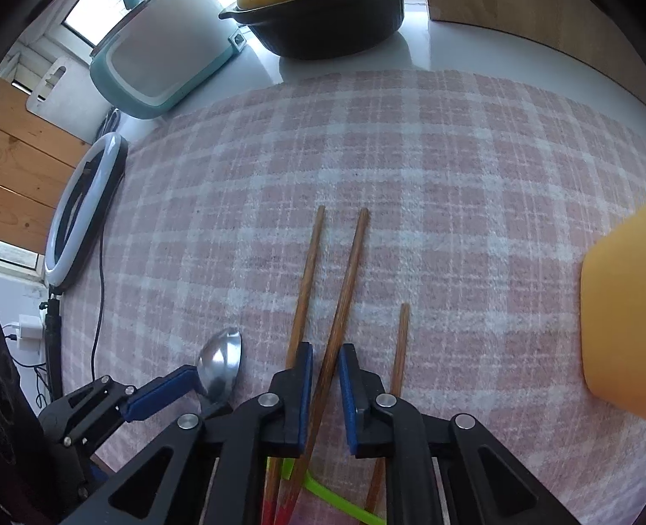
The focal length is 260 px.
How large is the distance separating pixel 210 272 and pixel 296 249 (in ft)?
0.20

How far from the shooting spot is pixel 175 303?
16.5 centimetres

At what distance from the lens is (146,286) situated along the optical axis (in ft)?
0.59

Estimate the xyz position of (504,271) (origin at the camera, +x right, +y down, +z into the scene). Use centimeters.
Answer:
(9.3, 0.3, 11.0)

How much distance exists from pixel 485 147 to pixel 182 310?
22.8 centimetres

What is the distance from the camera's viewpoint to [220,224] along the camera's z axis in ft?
0.55

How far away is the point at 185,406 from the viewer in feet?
0.47

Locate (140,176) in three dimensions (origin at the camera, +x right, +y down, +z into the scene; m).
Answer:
(-0.203, -0.100, 0.227)

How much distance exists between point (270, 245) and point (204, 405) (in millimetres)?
108

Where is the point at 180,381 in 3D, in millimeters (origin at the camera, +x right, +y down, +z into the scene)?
(-88, 72, 131)

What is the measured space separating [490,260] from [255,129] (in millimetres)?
187

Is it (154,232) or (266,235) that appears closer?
(266,235)

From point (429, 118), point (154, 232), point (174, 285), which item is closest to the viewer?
point (429, 118)

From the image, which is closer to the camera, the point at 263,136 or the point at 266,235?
the point at 266,235

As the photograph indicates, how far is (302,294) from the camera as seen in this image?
13.7cm

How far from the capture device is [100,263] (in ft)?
0.70

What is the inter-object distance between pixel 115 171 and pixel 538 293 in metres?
0.42

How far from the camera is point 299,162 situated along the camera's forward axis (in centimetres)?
16.1

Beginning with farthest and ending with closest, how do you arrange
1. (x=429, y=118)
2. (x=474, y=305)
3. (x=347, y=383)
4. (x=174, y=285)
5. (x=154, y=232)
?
1. (x=154, y=232)
2. (x=174, y=285)
3. (x=429, y=118)
4. (x=474, y=305)
5. (x=347, y=383)

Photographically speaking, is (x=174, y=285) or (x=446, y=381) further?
(x=174, y=285)

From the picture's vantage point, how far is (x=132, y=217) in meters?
0.21

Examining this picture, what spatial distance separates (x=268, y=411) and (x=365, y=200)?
115mm

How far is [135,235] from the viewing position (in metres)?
0.20
